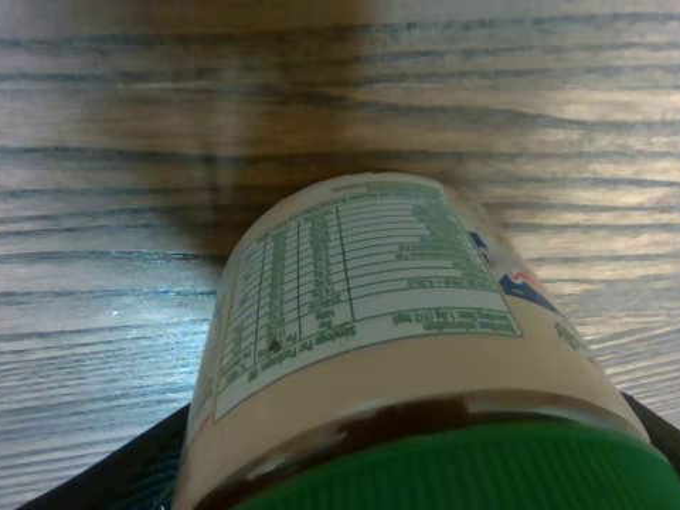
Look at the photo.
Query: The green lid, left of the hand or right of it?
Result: right
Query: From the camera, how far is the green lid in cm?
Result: 4.9
